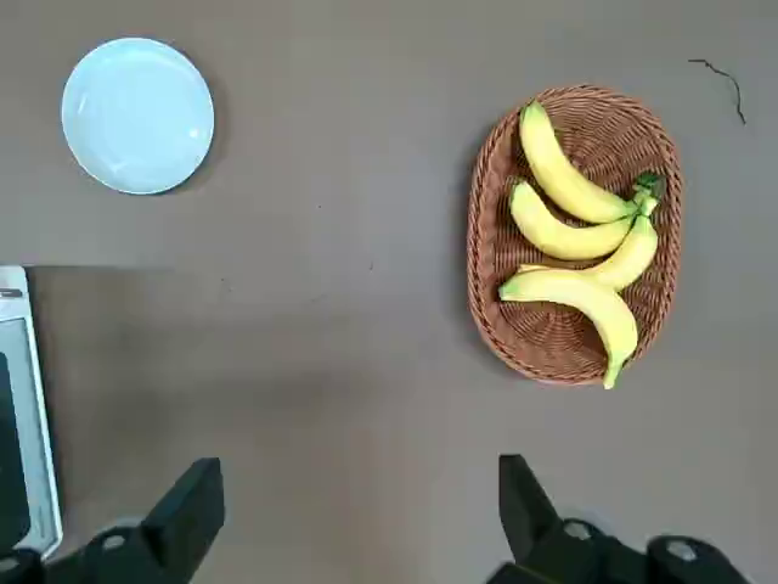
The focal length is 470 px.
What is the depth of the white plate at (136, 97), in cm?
55.1
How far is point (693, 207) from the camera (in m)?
0.601
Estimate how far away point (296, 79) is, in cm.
58.5
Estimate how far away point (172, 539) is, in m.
0.107
